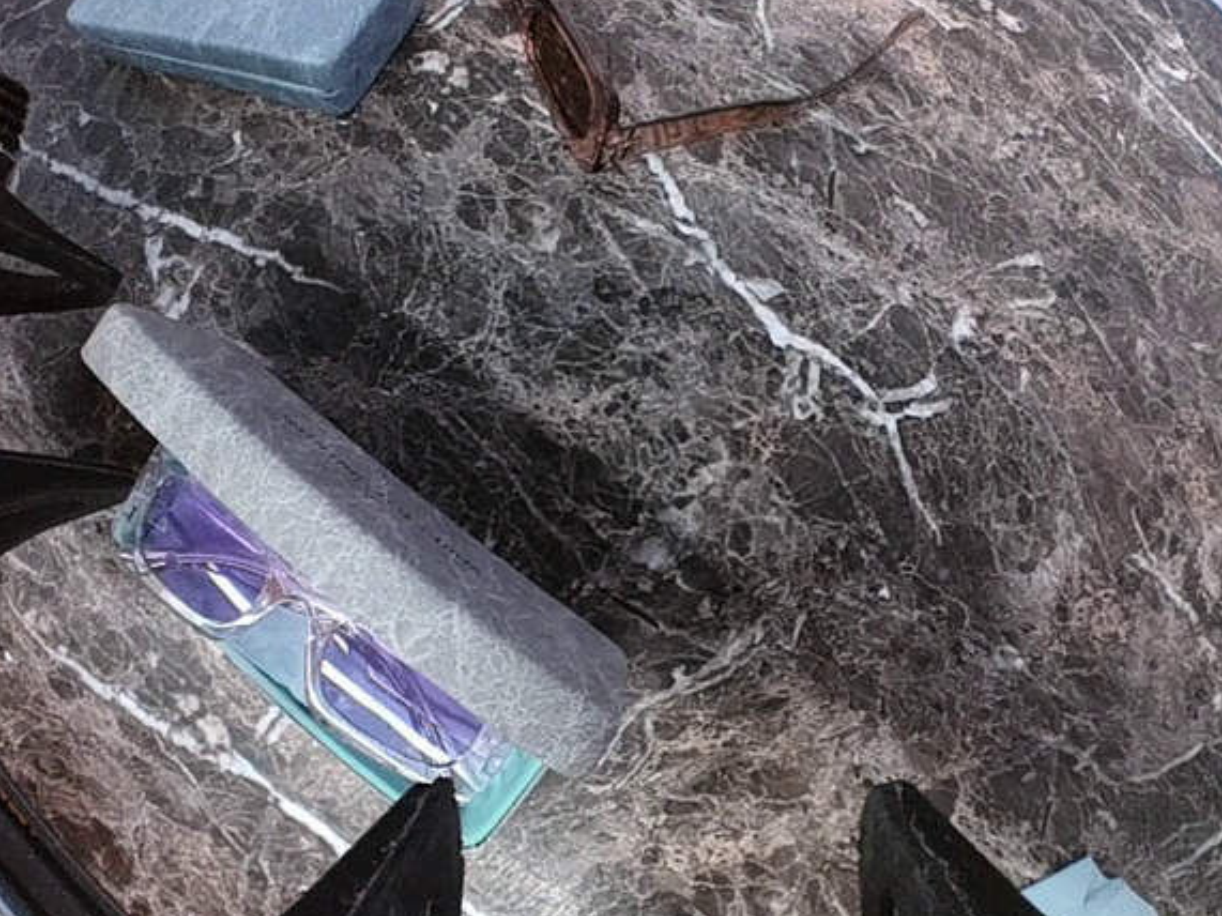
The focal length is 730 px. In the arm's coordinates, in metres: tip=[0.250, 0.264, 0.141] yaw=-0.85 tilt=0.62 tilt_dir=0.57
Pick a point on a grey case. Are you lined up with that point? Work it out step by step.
Grey case: pixel (523, 662)
Going straight down, the gripper lands at: (619, 684)
Error right in the image ≈ -0.023 m
Error up in the image ≈ 0.018 m
Image right, in the arm's axes = (cos(yaw), sin(yaw)) = (cos(-0.85), sin(-0.85)) = (0.660, -0.751)
Image up, in the arm's axes = (-sin(yaw), cos(yaw)) = (0.751, 0.660)
Move = error right × image right + error up × image up = -0.023 × (0.660, -0.751) + 0.018 × (0.751, 0.660) = (-0.002, 0.029) m
Goal = tip + move = (0.250, 0.264) + (-0.002, 0.029) = (0.248, 0.293) m
Length of the move = √((-0.002)² + 0.029²) = 0.029 m
Lined up (within 0.02 m)? 0.029 ≥ 0.02, so no
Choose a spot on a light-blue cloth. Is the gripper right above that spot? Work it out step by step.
Light-blue cloth: pixel (1090, 904)
Going straight down, the gripper lands at: (619, 684)
Error right in the image ≈ 0.183 m
Error up in the image ≈ -0.107 m
Image right, in the arm's axes = (cos(yaw), sin(yaw)) = (cos(-0.85), sin(-0.85)) = (0.660, -0.751)
Image up, in the arm's axes = (-sin(yaw), cos(yaw)) = (0.751, 0.660)
Move = error right × image right + error up × image up = 0.183 × (0.660, -0.751) + (-0.107) × (0.751, 0.660) = (0.040, -0.208) m
Goal = tip + move = (0.250, 0.264) + (0.040, -0.208) = (0.290, 0.056) m
Length of the move = √(0.040² + (-0.208)²) = 0.212 m
Lined up (within 0.02 m)? 0.212 ≥ 0.02, so no
